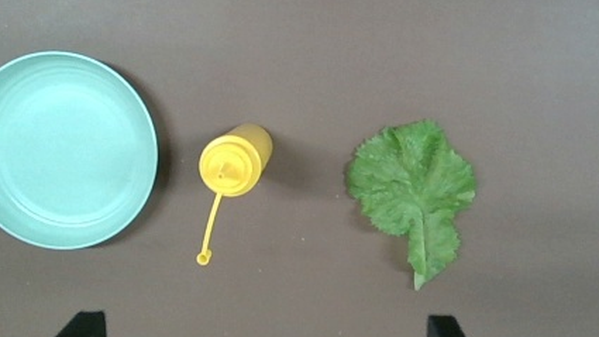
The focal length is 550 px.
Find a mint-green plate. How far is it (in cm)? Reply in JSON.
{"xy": [58, 140], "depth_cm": 55.8}
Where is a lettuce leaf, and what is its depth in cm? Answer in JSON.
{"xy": [409, 179], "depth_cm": 55.0}
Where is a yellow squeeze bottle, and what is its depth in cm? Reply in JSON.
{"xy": [234, 161], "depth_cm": 40.6}
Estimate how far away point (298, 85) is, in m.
0.552
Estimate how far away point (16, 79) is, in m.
0.544
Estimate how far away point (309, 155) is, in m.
0.559
